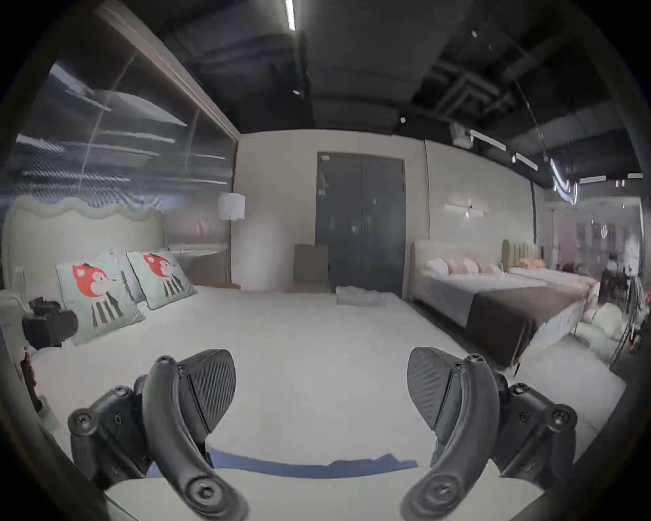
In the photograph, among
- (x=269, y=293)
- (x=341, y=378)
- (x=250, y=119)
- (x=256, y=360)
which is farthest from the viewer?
(x=250, y=119)

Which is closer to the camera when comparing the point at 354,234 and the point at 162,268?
the point at 162,268

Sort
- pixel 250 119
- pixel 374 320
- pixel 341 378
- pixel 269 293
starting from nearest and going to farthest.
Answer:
1. pixel 341 378
2. pixel 374 320
3. pixel 269 293
4. pixel 250 119

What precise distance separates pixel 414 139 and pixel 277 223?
281.6cm

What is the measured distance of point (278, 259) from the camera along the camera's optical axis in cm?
287.9

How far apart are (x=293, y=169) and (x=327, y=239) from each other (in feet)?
4.046

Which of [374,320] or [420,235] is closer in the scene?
[374,320]

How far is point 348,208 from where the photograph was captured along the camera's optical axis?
2.867 meters

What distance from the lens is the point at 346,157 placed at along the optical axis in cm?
278.4

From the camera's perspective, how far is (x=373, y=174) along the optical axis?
2.824m

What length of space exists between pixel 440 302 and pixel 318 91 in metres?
3.022

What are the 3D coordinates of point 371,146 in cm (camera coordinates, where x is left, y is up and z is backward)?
(-76.4, 190.6, -277.1)

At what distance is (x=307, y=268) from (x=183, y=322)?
4.689 ft

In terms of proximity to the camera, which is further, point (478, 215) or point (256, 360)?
point (478, 215)

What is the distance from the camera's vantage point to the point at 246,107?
2.630 metres

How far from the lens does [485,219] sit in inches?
113.39

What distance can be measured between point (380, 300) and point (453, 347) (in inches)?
22.25

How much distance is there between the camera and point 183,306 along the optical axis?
90.4 cm

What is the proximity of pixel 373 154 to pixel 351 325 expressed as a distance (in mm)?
2904

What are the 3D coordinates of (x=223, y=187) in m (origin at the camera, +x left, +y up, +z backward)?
(1.528, 1.122, -2.509)

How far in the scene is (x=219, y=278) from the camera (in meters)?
2.503

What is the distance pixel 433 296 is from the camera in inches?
88.10

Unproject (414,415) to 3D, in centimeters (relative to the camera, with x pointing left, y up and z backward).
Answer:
(-20.3, -34.9, -31.7)
